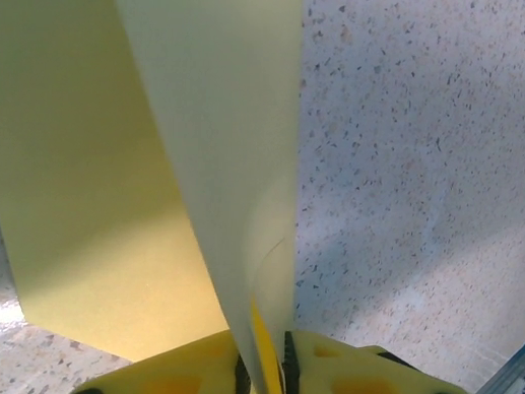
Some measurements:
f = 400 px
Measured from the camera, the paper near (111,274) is 0.112 meters away.
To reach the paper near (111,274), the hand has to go left.
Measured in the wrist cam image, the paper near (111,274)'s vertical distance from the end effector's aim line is 0.004 meters up.
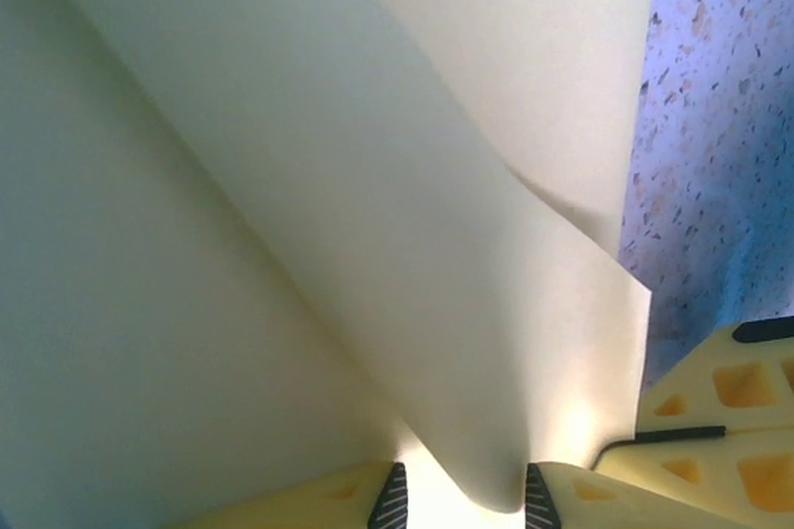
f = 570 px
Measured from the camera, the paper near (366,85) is 0.063 meters away.
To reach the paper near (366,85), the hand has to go left.
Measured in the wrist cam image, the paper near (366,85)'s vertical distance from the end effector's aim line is 0.063 meters up.
